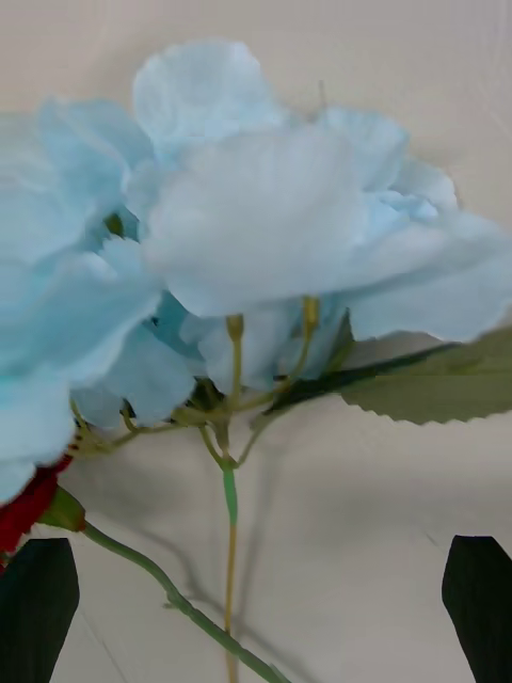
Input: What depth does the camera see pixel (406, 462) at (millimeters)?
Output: About 152 mm.
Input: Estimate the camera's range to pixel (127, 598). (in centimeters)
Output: About 21.5 cm.
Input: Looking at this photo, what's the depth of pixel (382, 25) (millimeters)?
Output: About 115 mm.
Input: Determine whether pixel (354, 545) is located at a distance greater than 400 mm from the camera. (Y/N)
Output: N.
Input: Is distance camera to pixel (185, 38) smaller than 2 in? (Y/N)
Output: N.
